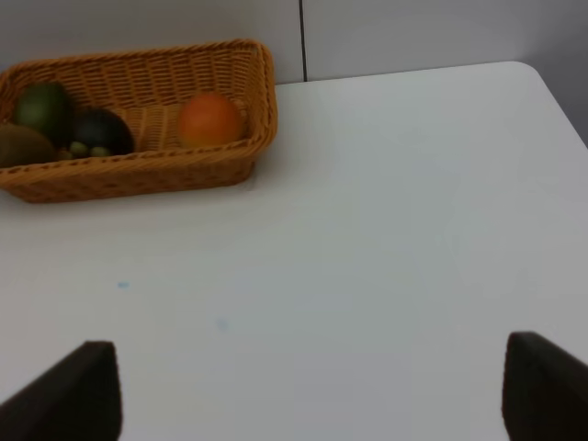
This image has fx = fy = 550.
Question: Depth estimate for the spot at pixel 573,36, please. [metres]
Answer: about 0.655 metres

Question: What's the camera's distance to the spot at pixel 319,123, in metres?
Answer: about 0.619 metres

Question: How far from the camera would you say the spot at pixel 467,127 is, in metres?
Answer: about 0.594 metres

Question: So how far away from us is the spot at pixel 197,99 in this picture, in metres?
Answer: about 0.560 metres

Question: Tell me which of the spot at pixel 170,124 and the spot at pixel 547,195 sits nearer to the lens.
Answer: the spot at pixel 547,195

